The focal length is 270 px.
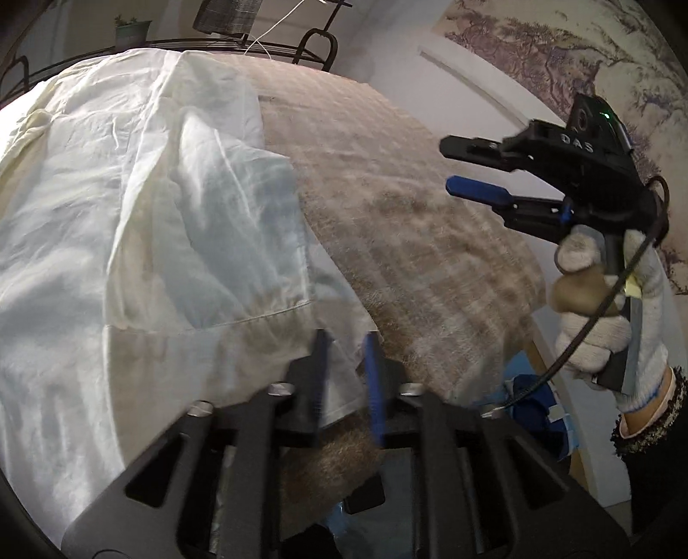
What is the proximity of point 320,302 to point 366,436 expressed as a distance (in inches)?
2.76

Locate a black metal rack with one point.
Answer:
[310, 47]

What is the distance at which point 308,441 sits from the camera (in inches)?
2.54

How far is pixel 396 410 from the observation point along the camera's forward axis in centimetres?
7.4

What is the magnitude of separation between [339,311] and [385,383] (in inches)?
2.28

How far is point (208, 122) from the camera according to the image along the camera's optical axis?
181 millimetres

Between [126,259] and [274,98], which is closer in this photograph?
[126,259]

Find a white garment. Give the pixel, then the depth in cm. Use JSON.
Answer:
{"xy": [142, 224], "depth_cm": 10.6}

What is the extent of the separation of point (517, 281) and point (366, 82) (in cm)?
135.7

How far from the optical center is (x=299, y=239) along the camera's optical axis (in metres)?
0.14

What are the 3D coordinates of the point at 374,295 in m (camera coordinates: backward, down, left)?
(-0.158, 0.012, -0.018)

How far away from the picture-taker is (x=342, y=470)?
94 millimetres

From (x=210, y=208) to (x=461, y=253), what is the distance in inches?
8.37

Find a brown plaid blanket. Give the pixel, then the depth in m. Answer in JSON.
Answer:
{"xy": [409, 240], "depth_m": 0.207}

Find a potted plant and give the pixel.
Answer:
(130,30)

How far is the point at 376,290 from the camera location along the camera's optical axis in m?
0.16

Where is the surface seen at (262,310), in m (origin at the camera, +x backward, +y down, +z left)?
(-0.119, 0.017, 0.039)

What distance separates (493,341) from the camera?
18.8cm

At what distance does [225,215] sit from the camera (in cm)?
12.9

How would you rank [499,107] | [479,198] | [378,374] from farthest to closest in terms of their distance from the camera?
[499,107] > [479,198] > [378,374]

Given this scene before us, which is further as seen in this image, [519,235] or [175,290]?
[519,235]

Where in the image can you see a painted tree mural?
(580, 51)
